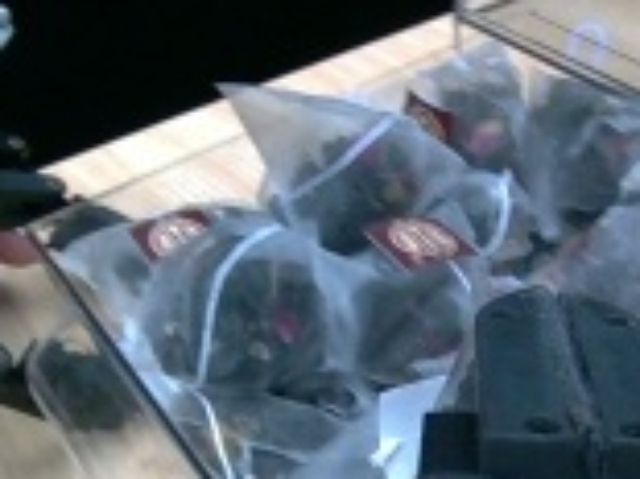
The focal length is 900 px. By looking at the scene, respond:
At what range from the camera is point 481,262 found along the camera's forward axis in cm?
20.6

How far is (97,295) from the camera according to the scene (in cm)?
23.1

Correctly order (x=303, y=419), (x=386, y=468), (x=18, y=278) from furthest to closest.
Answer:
(x=18, y=278) > (x=303, y=419) > (x=386, y=468)

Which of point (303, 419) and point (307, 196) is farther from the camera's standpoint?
point (307, 196)

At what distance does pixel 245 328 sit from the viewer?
0.21 meters

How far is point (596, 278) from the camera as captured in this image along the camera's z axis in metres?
0.19

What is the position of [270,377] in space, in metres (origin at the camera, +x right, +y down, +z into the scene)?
(-0.011, 0.033, 0.214)

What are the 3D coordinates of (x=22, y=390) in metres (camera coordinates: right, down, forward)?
(-0.089, 0.047, 0.290)

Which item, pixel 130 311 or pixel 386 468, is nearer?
pixel 386 468

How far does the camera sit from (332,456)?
17.5 cm

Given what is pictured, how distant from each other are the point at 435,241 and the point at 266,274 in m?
0.04

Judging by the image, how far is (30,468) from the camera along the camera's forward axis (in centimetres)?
30.8

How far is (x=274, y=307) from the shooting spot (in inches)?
8.41

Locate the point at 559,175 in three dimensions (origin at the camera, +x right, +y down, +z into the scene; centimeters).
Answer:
(6.2, -1.7, 22.9)

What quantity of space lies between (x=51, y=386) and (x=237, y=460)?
12.1 cm

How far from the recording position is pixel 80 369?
290 millimetres

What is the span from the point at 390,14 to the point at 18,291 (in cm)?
98.2

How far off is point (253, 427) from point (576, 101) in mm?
119

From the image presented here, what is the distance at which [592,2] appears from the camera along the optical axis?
0.992 feet

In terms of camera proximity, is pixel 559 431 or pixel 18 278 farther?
pixel 18 278

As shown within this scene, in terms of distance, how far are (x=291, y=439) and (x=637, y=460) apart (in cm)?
12.0

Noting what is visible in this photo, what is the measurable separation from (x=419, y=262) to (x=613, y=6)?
16.0 cm

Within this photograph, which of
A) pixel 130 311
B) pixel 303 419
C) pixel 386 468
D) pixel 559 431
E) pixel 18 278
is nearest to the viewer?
pixel 559 431
